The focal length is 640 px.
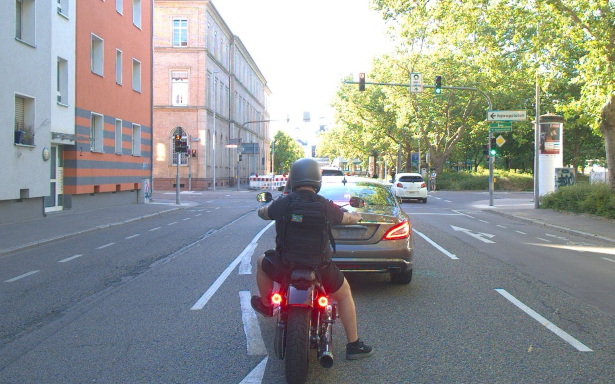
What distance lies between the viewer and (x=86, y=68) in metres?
22.9

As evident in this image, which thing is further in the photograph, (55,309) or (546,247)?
(546,247)

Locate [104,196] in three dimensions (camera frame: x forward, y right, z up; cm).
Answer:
(2551, -790, -16)

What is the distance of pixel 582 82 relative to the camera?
20.1 m

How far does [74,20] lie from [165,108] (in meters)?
26.5

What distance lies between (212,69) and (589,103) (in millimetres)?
34976

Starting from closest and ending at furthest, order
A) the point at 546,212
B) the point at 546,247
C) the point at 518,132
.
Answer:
the point at 546,247 → the point at 546,212 → the point at 518,132

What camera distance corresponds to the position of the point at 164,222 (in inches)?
806

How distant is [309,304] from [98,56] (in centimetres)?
2246

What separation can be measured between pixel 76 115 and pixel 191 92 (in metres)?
26.7

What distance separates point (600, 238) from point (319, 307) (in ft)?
44.6

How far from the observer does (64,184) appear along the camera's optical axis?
2227cm

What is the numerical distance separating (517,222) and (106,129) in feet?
51.0

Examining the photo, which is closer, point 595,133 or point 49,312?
point 49,312

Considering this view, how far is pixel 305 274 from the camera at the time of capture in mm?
4613

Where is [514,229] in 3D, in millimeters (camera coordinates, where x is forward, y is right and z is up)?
(17783, 5801, -1018)

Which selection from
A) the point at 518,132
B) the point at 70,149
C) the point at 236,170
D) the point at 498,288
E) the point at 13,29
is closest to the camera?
the point at 498,288

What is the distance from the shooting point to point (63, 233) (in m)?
16.0

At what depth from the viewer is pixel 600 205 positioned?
20.5 meters

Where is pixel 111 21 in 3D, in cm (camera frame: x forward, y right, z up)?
(2543, -769, 640)

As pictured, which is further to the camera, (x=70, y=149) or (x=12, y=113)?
(x=70, y=149)

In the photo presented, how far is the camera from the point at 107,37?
25.0 metres

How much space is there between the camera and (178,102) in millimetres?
49050
